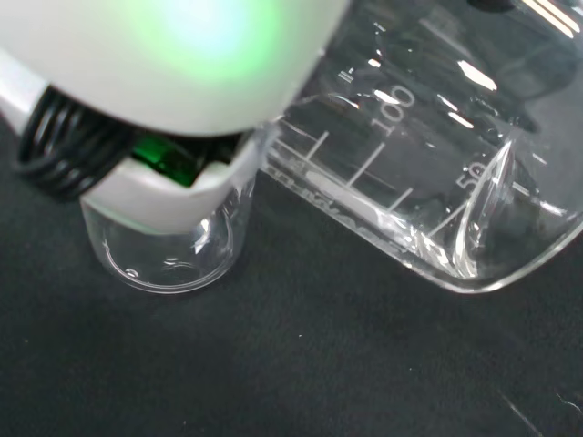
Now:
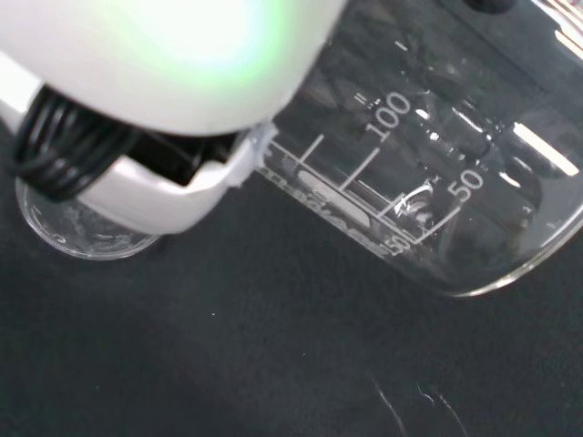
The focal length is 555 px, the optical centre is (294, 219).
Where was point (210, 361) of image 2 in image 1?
[302, 385]
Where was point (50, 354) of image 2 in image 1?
[133, 390]
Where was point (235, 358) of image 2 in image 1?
[329, 379]
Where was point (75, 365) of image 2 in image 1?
[158, 400]
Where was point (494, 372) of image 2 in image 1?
out of view
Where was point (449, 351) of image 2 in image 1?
out of view
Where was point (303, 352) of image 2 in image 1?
[407, 368]
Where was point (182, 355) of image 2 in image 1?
[270, 381]
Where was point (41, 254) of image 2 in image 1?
[118, 292]
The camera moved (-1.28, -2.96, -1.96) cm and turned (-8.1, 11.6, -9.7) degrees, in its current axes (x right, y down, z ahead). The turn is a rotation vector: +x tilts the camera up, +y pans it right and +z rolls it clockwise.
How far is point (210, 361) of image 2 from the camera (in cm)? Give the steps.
Same point in image 1: (302, 385)
Lens distortion: small
Corrected for the turn = (302, 385) rotated by (8.1, -11.6, 9.7) degrees = (169, 295)
Disparity in y = 295 − 361 = -66 px
Pixels from centre = 295 − 219 = 76 px
Depth = (focal length × move down − pixels from centre × move ahead) / disparity = (555 × (-2.96) − 76 × (-1.96)) / (-66) = (-1642.8 − (-148.96)) / (-66) = -1493.84 / (-66) = 22.6 cm
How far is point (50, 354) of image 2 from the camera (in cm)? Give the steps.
Same point in image 1: (133, 390)
Lens distortion: small
Corrected for the turn = (133, 390) rotated by (8.1, -11.6, 9.7) degrees = (-13, 278)
Disparity in y = 278 − 354 = -76 px
Pixels from centre = 278 − 219 = 59 px
Depth = (focal length × move down − pixels from centre × move ahead) / disparity = (555 × (-2.96) − 59 × (-1.96)) / (-76) = (-1642.8 − (-115.64)) / (-76) = -1527.16 / (-76) = 20.1 cm
